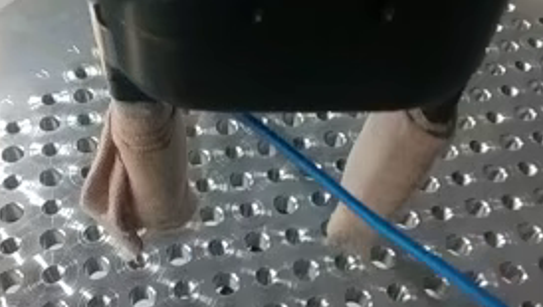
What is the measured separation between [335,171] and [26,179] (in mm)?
119

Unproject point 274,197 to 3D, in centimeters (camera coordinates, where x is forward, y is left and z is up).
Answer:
(22.8, -0.1, -1.7)

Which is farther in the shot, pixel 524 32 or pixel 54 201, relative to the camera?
pixel 524 32

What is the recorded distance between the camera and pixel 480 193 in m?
0.238

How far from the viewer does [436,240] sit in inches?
8.73

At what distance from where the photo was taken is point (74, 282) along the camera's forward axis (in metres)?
0.199

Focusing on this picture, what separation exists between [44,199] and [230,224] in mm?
70

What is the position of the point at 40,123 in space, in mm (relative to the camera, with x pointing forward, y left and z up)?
(243, 95, 12)

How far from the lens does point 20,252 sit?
205 millimetres

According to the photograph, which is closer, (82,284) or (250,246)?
(82,284)

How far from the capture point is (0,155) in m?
0.231

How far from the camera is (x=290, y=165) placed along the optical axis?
239 mm

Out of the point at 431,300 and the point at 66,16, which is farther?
the point at 66,16

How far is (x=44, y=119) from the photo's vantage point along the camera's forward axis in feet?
0.804

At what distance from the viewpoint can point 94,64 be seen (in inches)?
10.53

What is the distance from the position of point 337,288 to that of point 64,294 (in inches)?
3.62
